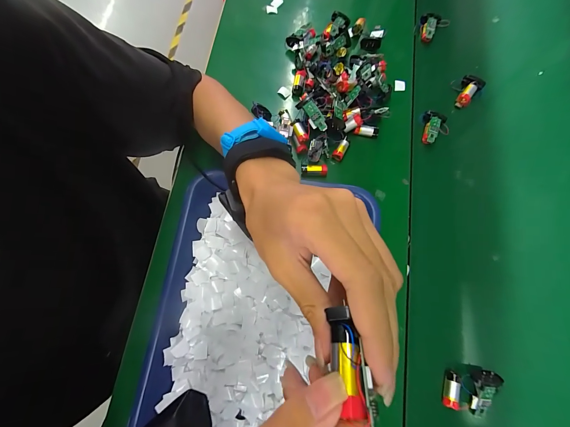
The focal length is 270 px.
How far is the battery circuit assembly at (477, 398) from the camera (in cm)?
30.8
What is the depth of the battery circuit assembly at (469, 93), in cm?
42.7
